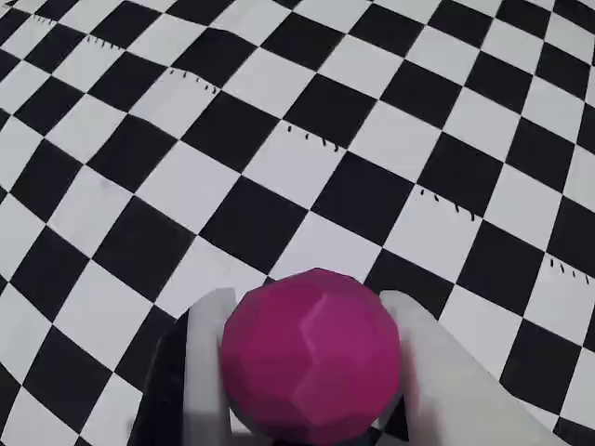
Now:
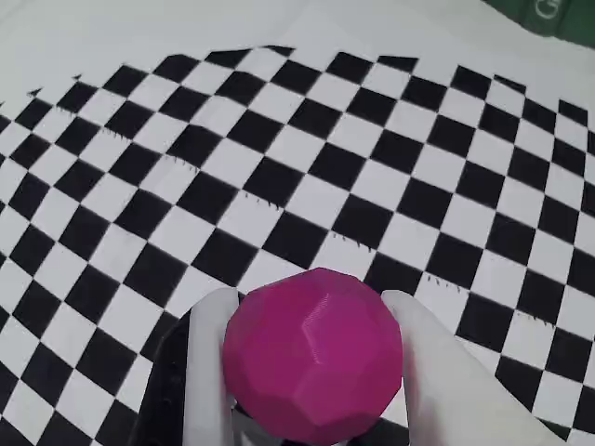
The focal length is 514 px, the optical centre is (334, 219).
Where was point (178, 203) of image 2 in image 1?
[184, 138]
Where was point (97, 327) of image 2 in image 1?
[52, 325]
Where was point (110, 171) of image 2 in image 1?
[90, 91]
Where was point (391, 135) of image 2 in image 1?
[491, 62]
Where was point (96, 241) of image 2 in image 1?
[61, 192]
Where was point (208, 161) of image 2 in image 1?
[233, 77]
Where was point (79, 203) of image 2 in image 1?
[43, 138]
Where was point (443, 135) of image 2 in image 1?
[554, 71]
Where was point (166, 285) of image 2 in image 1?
[159, 264]
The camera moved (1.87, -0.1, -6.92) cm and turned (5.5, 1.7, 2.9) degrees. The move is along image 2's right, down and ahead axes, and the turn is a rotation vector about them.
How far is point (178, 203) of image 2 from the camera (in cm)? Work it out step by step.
Same point in image 1: (184, 138)
Lens distortion: too large to triangulate
Depth: about 20.0 cm
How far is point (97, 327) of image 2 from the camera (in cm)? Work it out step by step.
Same point in image 1: (52, 325)
Lens distortion: too large to triangulate
Depth: about 17.0 cm
